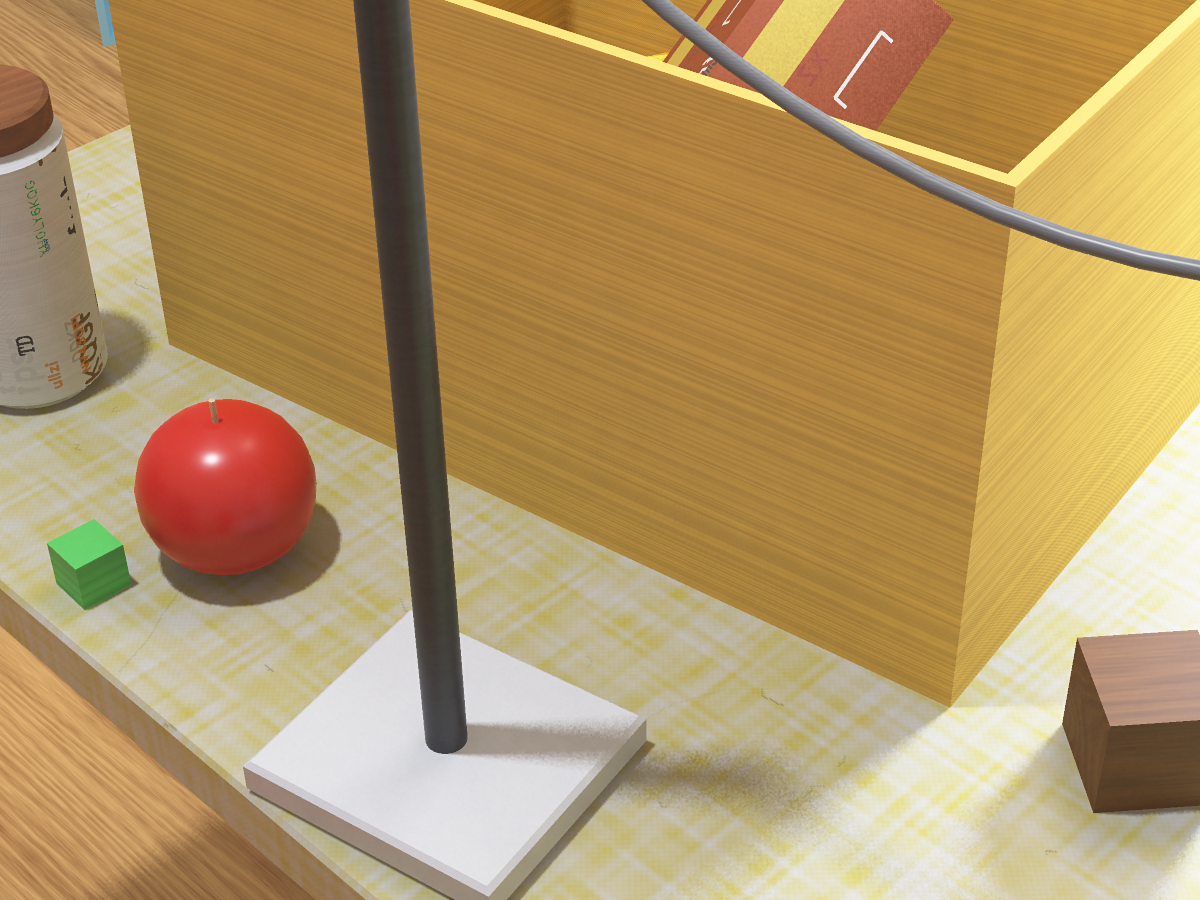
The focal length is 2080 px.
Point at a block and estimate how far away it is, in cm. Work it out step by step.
Location: (1136, 719)
Edge pixels: (1131, 634), (1131, 810)
Span in the image = 810 − 634 = 176 px
Real span ≈ 6.0 cm
Depth = focal length × real span ÷ span in the image = 2080 × 6.0 ÷ 176 = 70.9 cm
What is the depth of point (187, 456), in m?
0.782
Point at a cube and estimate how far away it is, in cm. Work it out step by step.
Location: (89, 564)
Edge pixels: (71, 530), (107, 597)
Span in the image = √((107 − 71)² + (597 − 530)²) = 76 px
Real span ≈ 3.0 cm
Depth = focal length × real span ÷ span in the image = 2080 × 3.0 ÷ 76 = 82.1 cm
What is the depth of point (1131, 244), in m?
0.735
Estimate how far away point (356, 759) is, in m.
0.721
